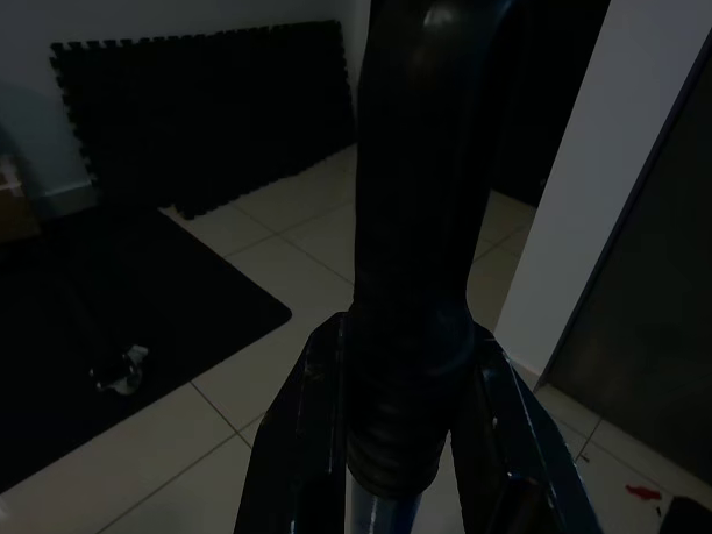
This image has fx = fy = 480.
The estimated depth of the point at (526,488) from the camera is 6.3 centimetres.
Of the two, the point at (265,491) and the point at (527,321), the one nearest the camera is the point at (265,491).
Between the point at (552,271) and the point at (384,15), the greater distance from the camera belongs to the point at (552,271).
